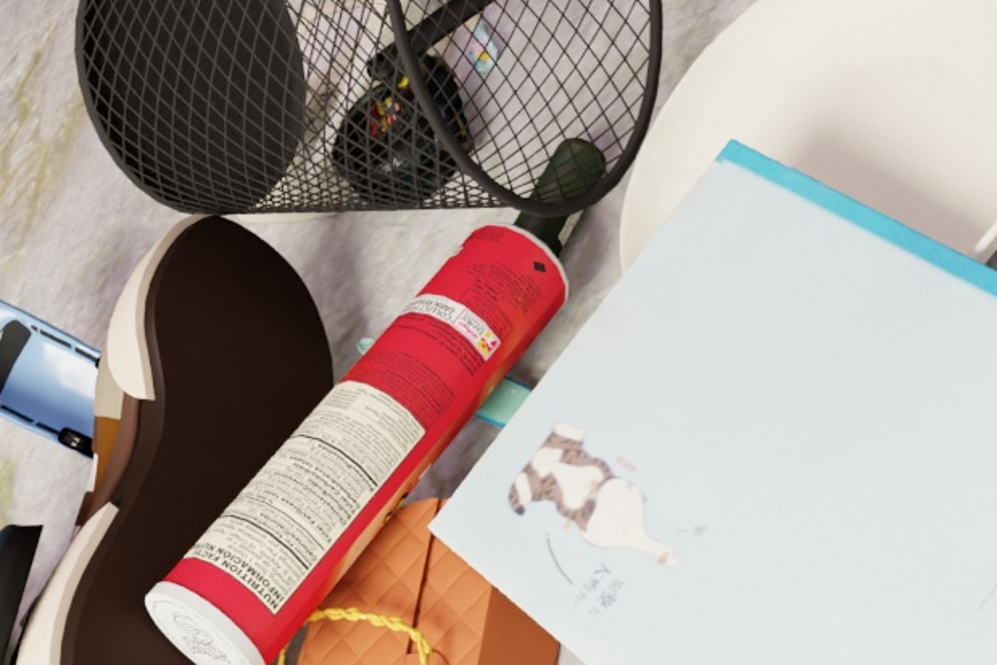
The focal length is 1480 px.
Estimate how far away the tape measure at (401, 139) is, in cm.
76.2
